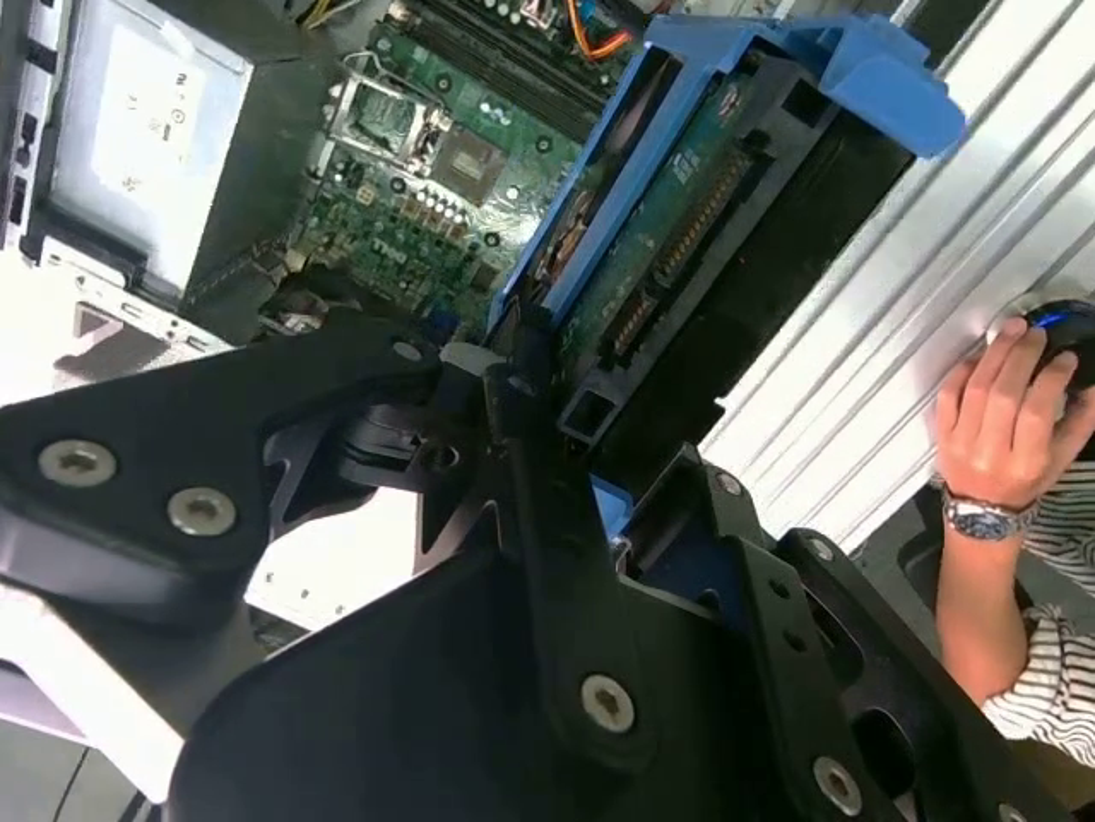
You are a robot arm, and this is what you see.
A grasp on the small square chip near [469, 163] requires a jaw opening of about 0.043 m.
